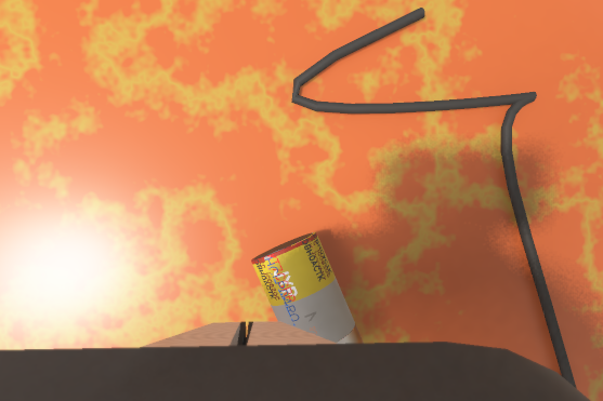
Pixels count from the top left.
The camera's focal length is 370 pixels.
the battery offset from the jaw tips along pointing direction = 5.8 centimeters
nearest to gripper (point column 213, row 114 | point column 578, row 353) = point column 213, row 114
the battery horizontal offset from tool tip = 2.1 centimeters right
